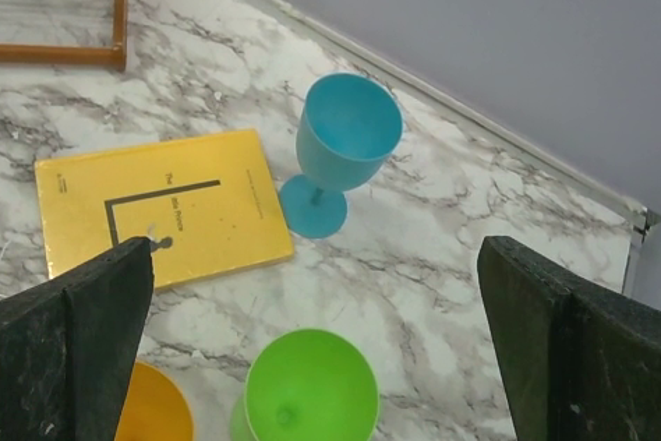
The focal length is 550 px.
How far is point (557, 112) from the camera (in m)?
0.663
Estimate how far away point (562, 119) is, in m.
0.666
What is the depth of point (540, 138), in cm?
70.3
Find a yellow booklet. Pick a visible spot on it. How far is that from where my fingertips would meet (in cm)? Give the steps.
Where the fingertips would meet: pixel (316, 245), depth ≈ 14.9 cm
Yellow booklet: pixel (201, 196), depth ≈ 53.7 cm
Ahead = object depth − fingertip depth = 53.7 − 14.9 = 38.8 cm
Right of the fingertips ≈ -13.0 cm
Down from the fingertips ≈ -0.1 cm
Distance = √(ahead² + right² + down²) = √(38.8² + (-13.0)² + (-0.1)²) = 40.9 cm
